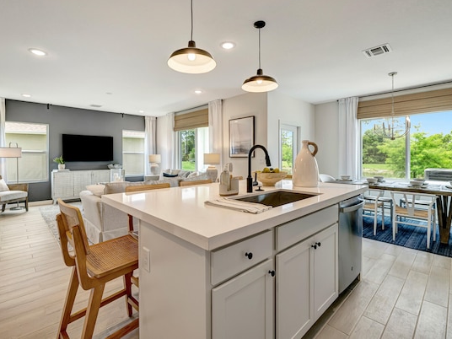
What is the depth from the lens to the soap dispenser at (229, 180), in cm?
168.6
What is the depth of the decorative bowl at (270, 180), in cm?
213.1
